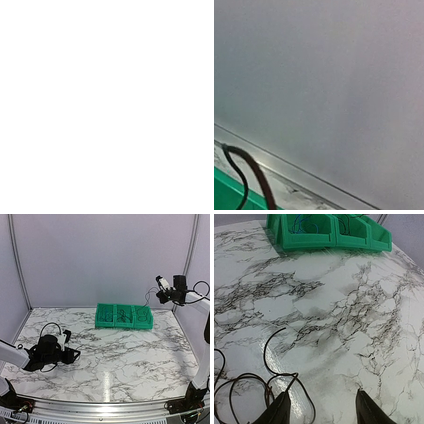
greater camera distance (pixel x=248, y=138, pixel x=255, y=57) = Pixel x=248, y=138.
nearer of pixel x=297, y=37 and pixel x=284, y=178 = Pixel x=297, y=37.
distance from camera to pixel x=379, y=45 = 262 millimeters.
measured distance pixel x=264, y=34 to pixel x=248, y=138 = 155 millimeters.
lens-to-pixel x=384, y=131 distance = 316 millimeters.
